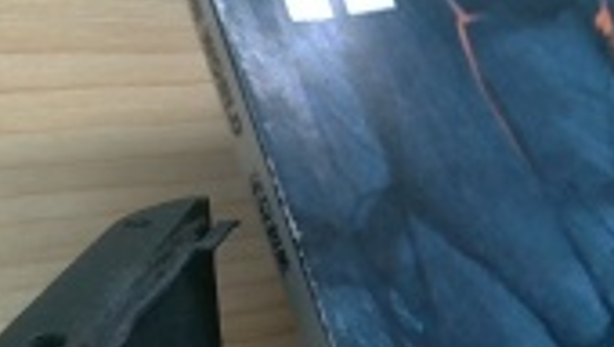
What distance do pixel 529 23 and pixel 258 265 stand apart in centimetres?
8.4

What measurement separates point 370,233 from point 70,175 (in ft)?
0.300

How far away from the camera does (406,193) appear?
8.4 cm

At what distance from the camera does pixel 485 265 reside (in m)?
0.084

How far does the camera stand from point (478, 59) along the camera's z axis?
8.8 cm

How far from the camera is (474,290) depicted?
84 millimetres

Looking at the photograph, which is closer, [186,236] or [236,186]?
[186,236]

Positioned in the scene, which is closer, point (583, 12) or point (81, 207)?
point (583, 12)

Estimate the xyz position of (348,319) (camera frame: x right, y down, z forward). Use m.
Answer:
(0.005, 0.016, 0.083)

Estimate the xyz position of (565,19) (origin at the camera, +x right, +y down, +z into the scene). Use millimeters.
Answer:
(31, -18, 90)

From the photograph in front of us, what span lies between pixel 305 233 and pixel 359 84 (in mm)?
17

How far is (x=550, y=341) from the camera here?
0.085 meters

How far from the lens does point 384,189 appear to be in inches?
3.32

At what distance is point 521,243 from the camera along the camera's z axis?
0.085 m

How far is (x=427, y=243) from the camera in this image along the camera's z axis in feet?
0.275

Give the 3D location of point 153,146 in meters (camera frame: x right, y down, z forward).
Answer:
(-0.031, -0.005, 0.168)

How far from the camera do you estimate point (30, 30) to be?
18.1 cm
